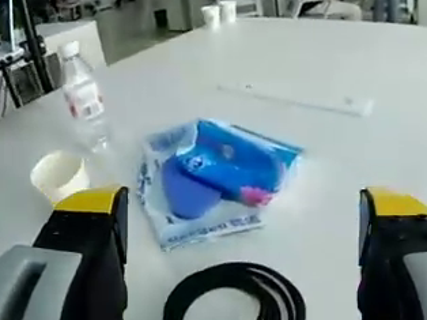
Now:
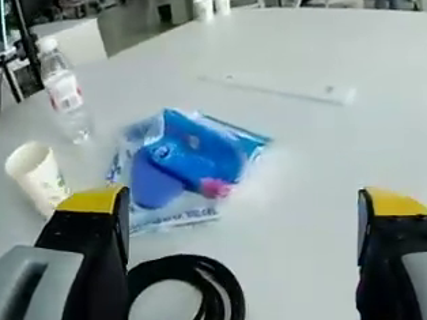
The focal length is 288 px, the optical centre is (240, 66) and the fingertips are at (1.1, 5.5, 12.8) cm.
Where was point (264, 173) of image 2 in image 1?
[298, 182]
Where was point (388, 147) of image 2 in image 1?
[406, 156]
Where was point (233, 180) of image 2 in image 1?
[272, 189]
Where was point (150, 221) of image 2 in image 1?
[195, 231]
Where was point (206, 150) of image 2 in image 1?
[241, 160]
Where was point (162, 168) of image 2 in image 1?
[196, 177]
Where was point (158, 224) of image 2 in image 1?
[205, 234]
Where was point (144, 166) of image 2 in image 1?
[175, 176]
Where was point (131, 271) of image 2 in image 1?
[182, 281]
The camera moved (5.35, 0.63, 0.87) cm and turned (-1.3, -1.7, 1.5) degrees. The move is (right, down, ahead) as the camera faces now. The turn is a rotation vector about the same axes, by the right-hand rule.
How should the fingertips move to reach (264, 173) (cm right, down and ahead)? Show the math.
Match in image 1: (298, 182)
Lens distortion: too large to triangulate
Estimated depth ≈ 30.4 cm
Right of the camera ≈ 2.7 cm
Down from the camera ≈ 11.8 cm
From the fingertips = (right, down, depth) − fingertips = (2.7, 11.8, 30.4) − (1.1, 5.5, 12.8) = (1.6, 6.3, 17.6) cm
Would closing now pinch that exact spot? no
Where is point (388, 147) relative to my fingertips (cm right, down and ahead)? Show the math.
Match in image 1: (406, 156)
Lens distortion: too large to triangulate
Estimated depth ≈ 29.7 cm
Right of the camera ≈ 17.4 cm
Down from the camera ≈ 9.5 cm
From the fingertips = (right, down, depth) − fingertips = (17.4, 9.5, 29.7) − (1.1, 5.5, 12.8) = (16.3, 4.0, 16.9) cm
Would closing now pinch that exact spot? no
